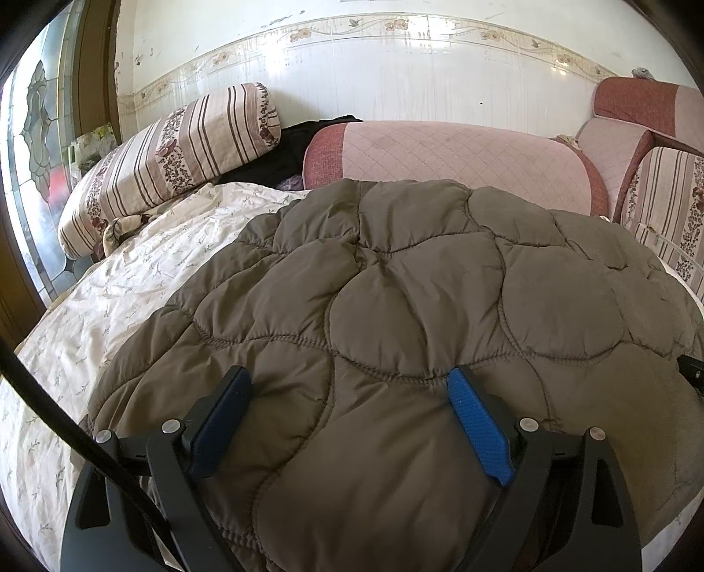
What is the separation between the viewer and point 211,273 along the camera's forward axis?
0.610ft

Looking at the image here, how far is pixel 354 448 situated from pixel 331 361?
40 mm

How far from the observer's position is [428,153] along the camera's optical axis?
0.49 metres

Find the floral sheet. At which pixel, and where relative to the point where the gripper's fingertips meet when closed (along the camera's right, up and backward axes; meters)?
(132, 273), offset (-0.408, 0.075, -0.255)

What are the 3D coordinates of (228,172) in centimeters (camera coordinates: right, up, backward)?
(-31.0, 31.0, -58.7)

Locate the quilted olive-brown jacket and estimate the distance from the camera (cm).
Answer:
(396, 308), 13.0 cm

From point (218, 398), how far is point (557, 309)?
0.15m

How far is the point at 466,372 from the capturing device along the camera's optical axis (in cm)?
9.9

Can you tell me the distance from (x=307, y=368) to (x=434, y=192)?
0.546ft

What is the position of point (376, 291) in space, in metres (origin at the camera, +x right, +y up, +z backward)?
(0.013, 0.002, -0.137)

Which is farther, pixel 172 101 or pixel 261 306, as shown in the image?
pixel 172 101

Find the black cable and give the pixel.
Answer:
(66, 422)

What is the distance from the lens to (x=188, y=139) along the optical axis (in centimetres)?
46.9

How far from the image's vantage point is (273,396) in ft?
0.35

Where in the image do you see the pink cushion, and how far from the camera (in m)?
[462, 154], 0.486 m

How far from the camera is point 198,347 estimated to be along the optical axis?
0.408 feet

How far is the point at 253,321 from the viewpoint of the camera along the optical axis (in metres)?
0.14

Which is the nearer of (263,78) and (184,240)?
(184,240)

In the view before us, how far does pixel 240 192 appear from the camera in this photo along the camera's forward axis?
0.57m

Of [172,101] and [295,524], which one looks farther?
[172,101]
